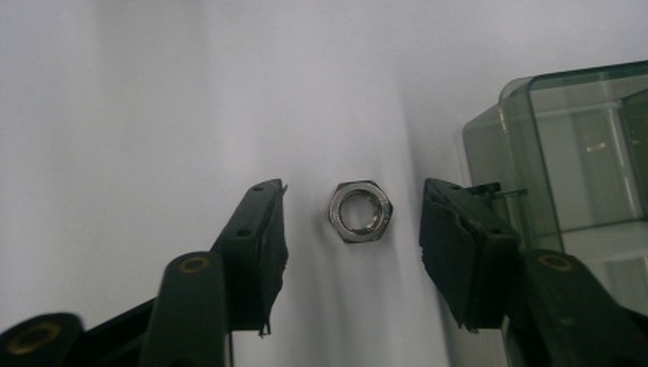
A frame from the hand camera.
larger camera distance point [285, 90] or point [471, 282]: Point [285, 90]
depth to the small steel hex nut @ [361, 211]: 0.125 metres
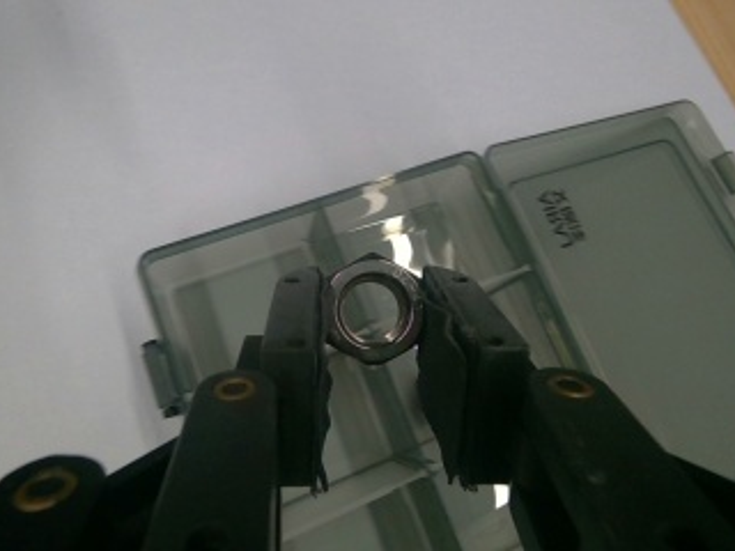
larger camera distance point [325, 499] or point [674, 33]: Point [674, 33]
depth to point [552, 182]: 0.226 metres
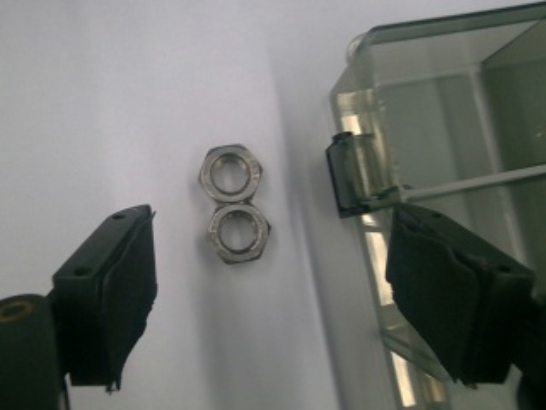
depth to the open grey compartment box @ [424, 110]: 0.156 metres
